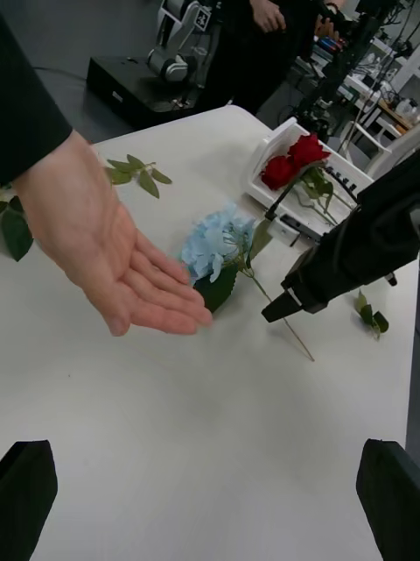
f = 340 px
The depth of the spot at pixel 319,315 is 24.4 inches.
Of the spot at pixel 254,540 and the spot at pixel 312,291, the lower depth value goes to the spot at pixel 254,540.
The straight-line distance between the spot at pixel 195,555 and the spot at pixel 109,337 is 9.4 inches.
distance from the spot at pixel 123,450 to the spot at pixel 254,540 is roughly 6.4 inches
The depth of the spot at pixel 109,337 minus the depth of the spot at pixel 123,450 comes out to 2.7 inches.
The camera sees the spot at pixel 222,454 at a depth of 15.3 inches.
